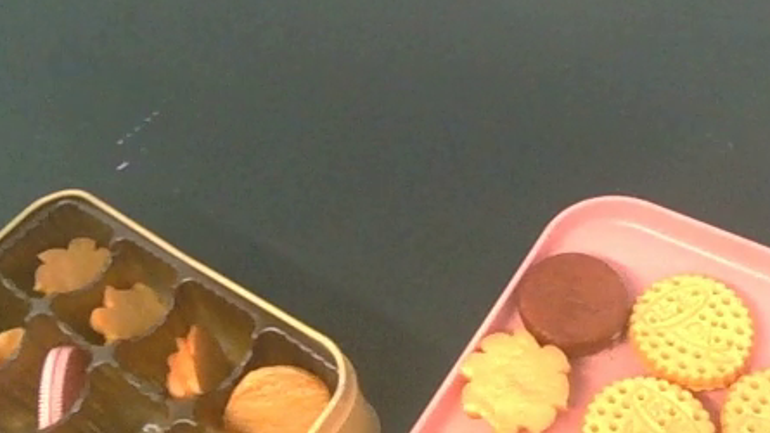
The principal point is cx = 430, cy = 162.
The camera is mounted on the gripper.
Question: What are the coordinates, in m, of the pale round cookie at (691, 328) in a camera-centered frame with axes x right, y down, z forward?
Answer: [0.101, 0.065, 0.291]

